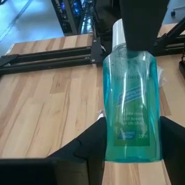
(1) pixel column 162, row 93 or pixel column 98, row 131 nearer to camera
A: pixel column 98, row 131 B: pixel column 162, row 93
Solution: A
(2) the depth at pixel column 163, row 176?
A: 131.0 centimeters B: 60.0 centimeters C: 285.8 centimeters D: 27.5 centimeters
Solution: D
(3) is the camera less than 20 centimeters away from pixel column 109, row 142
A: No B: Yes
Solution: B
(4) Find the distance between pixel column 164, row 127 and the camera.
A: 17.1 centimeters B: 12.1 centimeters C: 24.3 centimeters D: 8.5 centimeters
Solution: D
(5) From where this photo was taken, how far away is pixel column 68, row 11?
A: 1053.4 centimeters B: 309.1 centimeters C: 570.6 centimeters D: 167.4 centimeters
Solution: D
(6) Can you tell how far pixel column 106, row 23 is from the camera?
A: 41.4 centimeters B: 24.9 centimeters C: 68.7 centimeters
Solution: A
